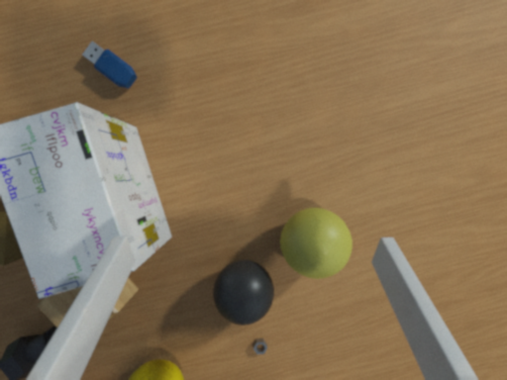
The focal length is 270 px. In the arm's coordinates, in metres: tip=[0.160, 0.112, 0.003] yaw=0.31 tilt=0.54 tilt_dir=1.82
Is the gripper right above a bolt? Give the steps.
Bolt: at (24, 354)
Where the gripper would land: (249, 214)
Gap right in the picture: about -0.157 m
Gap up in the picture: about -0.096 m
Picture right, in the arm's axes = (cos(yaw), sin(yaw)) = (cos(0.31), sin(0.31)) = (0.952, 0.305)
Picture up, in the arm's axes = (-sin(yaw), cos(yaw)) = (-0.305, 0.952)
Move = gap right * picture right + gap up * picture up = -0.157 * (0.952, 0.305) + (-0.096) * (-0.305, 0.952) = (-0.120, -0.139) m
Target = tip + move = (0.160, 0.112) + (-0.120, -0.139) = (0.040, -0.027) m
Length of the move = sqrt((-0.120)^2 + (-0.139)^2) = 0.184 m
Lined up (within 0.02 m)? 0.184 >= 0.02, so no
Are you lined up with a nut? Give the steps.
Nut: at (261, 349)
Where the gripper would land: (249, 214)
Gap right in the picture: about 0.011 m
Gap up in the picture: about -0.107 m
Picture right, in the arm's axes = (cos(yaw), sin(yaw)) = (cos(0.31), sin(0.31)) = (0.952, 0.305)
Picture up, in the arm's axes = (-sin(yaw), cos(yaw)) = (-0.305, 0.952)
Move = gap right * picture right + gap up * picture up = 0.011 * (0.952, 0.305) + (-0.107) * (-0.305, 0.952) = (0.043, -0.099) m
Target = tip + move = (0.160, 0.112) + (0.043, -0.099) = (0.203, 0.013) m
Length of the move = sqrt(0.043^2 + (-0.099)^2) = 0.108 m
Lined up (within 0.02 m)? 0.108 >= 0.02, so no
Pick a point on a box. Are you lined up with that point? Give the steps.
Box: at (76, 193)
Where the gripper would land: (249, 214)
Gap right in the picture: about -0.086 m
Gap up in the picture: about 0.021 m
Picture right, in the arm's axes = (cos(yaw), sin(yaw)) = (cos(0.31), sin(0.31)) = (0.952, 0.305)
Picture up, in the arm's axes = (-sin(yaw), cos(yaw)) = (-0.305, 0.952)
Move = gap right * picture right + gap up * picture up = -0.086 * (0.952, 0.305) + 0.021 * (-0.305, 0.952) = (-0.088, -0.006) m
Target = tip + move = (0.160, 0.112) + (-0.088, -0.006) = (0.072, 0.106) m
Length of the move = sqrt((-0.088)^2 + (-0.006)^2) = 0.088 m
Lined up (within 0.02 m)? 0.088 >= 0.02, so no
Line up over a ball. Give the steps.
Ball: at (316, 242)
Where the gripper would land: (249, 214)
Gap right in the picture: about 0.040 m
Gap up in the picture: about -0.010 m
Picture right, in the arm's axes = (cos(yaw), sin(yaw)) = (cos(0.31), sin(0.31)) = (0.952, 0.305)
Picture up, in the arm's axes = (-sin(yaw), cos(yaw)) = (-0.305, 0.952)
Move = gap right * picture right + gap up * picture up = 0.040 * (0.952, 0.305) + (-0.010) * (-0.305, 0.952) = (0.041, 0.003) m
Target = tip + move = (0.160, 0.112) + (0.041, 0.003) = (0.201, 0.115) m
Length of the move = sqrt(0.041^2 + 0.003^2) = 0.041 m
Lined up already (within 0.02 m)? 0.041 >= 0.02, so no
